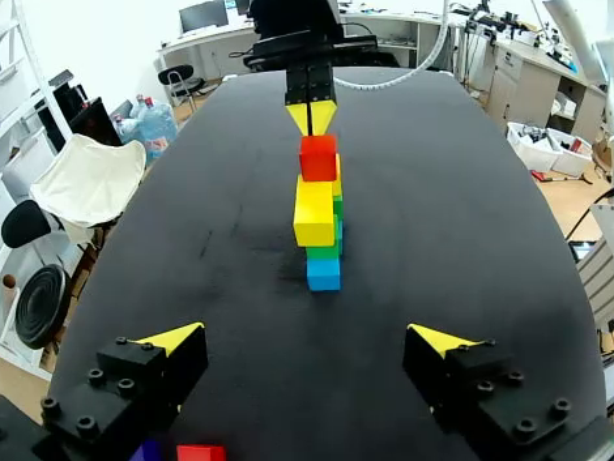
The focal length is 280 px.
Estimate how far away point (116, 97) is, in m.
1.796
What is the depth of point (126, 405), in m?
0.046
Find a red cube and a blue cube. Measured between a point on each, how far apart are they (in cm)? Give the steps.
Red cube: at (319, 149), depth ≈ 22.6 cm
Blue cube: at (322, 270), depth ≈ 25.1 cm
Difference across the image ≈ 10.6 cm
Depth difference = 25.1 − 22.6 = 2.5 cm
Total distance = √(difference across the image² + depth difference²) = √(10.6² + 2.5²) = 10.9 cm
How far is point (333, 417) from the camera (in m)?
0.190
